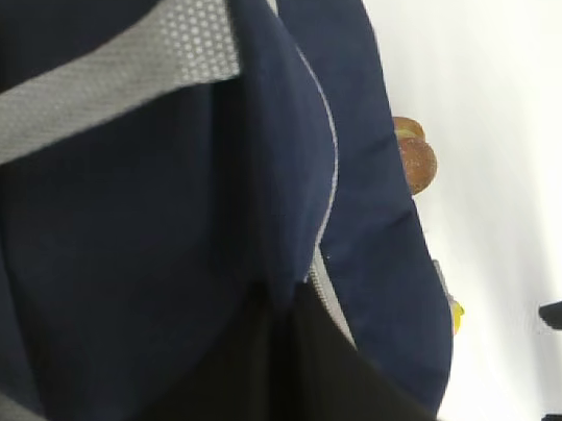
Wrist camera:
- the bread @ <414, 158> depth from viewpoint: 365 millimeters
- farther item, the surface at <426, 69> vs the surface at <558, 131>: The surface at <558, 131>
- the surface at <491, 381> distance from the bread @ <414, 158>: 234 millimeters
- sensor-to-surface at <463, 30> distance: 478 millimeters
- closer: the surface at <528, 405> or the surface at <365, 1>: The surface at <365, 1>
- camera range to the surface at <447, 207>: 452 millimeters
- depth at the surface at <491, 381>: 467 millimeters
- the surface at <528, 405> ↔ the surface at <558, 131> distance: 283 millimeters
